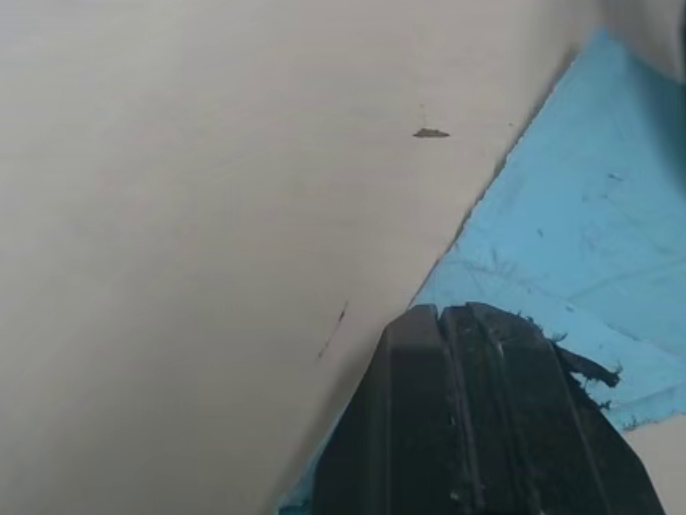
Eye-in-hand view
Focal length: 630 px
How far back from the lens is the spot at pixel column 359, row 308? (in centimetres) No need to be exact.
about 10 centimetres

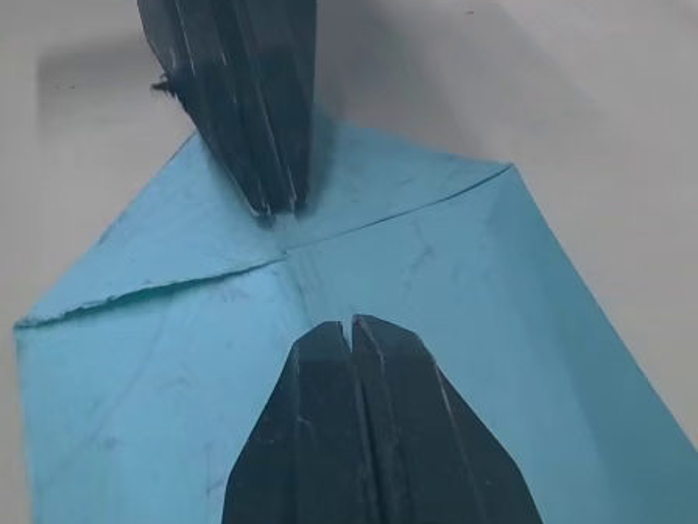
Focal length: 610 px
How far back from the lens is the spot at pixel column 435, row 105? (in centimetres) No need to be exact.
about 16 centimetres

